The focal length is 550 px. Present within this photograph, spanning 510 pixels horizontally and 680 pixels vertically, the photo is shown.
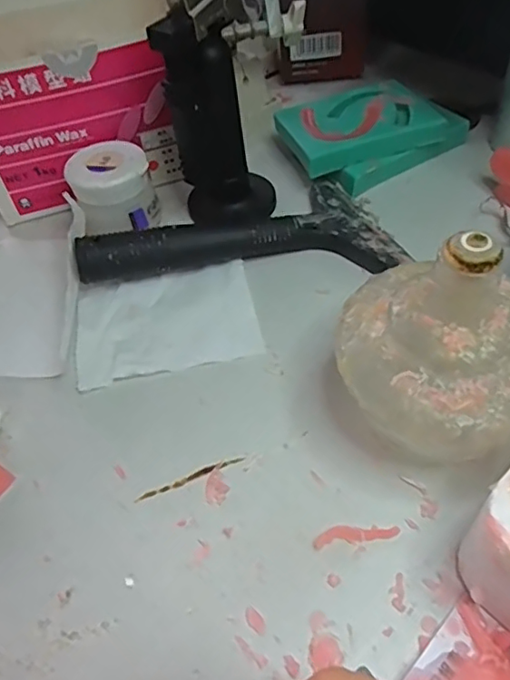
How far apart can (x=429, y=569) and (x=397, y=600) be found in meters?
0.02

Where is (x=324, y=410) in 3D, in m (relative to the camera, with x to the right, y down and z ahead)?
(0.035, 0.035, 0.276)

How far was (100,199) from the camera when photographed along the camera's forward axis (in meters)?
0.34

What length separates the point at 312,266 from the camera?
13.40 inches

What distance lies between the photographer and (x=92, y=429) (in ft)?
0.93

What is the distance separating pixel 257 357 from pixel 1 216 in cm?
23.0

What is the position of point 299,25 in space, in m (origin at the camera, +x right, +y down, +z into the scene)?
(0.029, -0.205, 0.364)

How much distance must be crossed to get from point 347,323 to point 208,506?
4.07 inches

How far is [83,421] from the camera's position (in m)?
0.28

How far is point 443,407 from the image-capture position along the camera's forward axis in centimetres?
20.4

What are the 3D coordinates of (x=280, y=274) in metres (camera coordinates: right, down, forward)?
(0.016, -0.040, 0.340)

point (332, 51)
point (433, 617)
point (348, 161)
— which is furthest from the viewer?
point (332, 51)

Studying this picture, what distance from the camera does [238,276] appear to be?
1.113 feet

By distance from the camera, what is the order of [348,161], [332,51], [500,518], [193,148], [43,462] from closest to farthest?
[500,518] → [43,462] → [193,148] → [348,161] → [332,51]

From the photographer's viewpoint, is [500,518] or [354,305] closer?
[500,518]

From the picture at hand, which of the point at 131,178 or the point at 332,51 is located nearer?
the point at 131,178

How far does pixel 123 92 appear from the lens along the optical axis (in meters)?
0.34

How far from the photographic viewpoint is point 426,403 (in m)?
0.21

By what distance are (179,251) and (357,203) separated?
128 mm

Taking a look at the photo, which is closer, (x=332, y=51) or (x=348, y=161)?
(x=348, y=161)

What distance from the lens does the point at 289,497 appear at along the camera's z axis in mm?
249

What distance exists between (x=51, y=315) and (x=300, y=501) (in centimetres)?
18.3

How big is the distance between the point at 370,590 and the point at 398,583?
0.01 m
